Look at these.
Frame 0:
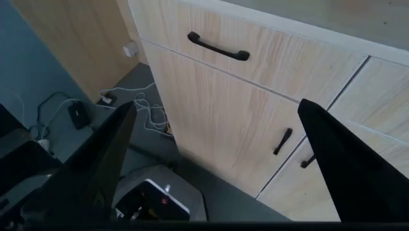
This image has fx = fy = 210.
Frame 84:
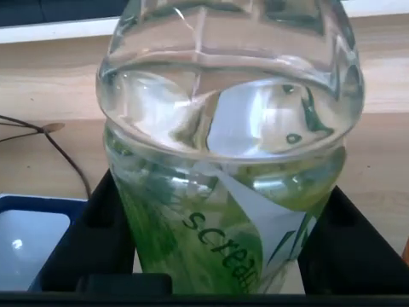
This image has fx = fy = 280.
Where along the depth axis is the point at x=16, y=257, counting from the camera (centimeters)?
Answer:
17.5 cm
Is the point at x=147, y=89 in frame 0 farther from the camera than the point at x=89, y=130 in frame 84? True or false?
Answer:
True
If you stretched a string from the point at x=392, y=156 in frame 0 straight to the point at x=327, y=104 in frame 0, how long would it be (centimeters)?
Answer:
16.5 cm
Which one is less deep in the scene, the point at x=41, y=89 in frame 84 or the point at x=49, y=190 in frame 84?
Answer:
The point at x=49, y=190 in frame 84
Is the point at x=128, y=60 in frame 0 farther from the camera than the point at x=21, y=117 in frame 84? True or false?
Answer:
True
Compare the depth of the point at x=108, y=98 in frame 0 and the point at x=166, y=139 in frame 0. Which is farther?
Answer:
The point at x=108, y=98 in frame 0
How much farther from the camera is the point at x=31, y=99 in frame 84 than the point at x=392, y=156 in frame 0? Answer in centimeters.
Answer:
8.2 cm
